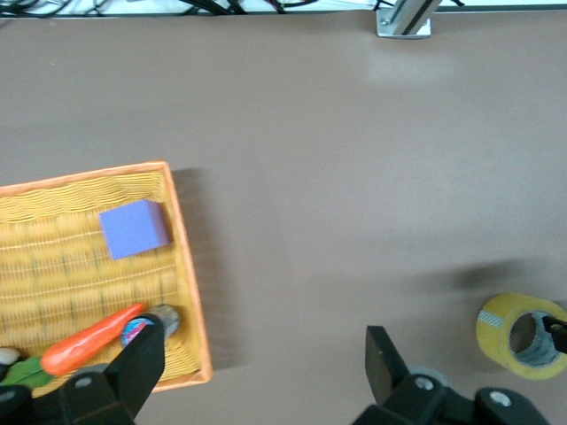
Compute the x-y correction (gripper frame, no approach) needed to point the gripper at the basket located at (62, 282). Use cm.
30.3 cm to the left, 5.8 cm down
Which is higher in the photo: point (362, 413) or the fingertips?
The fingertips
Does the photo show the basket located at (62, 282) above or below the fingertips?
Above
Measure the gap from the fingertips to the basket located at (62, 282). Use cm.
About 43.5 cm
